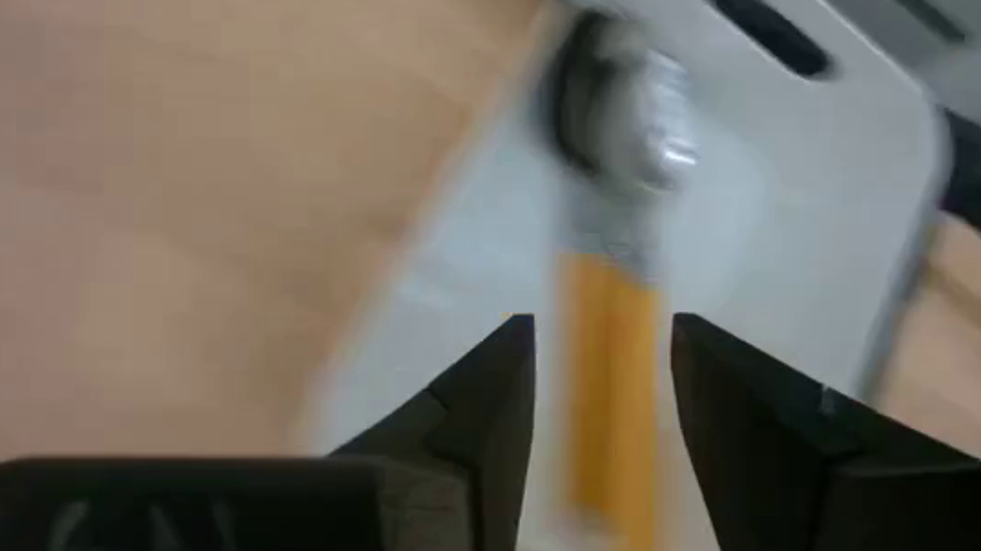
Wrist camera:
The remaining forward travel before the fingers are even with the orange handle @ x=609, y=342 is 10.7 centimetres.
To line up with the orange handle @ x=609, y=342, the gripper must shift right.
